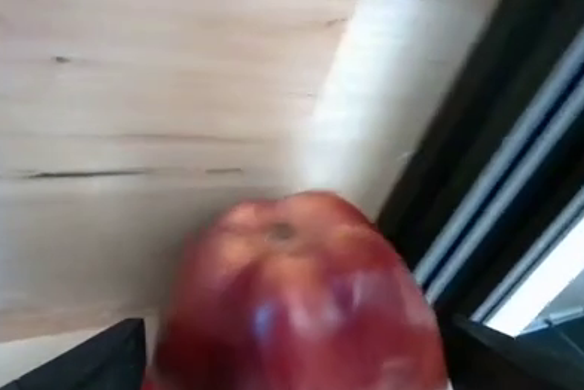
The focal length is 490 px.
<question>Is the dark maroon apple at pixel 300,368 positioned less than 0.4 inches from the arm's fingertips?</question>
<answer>nope</answer>
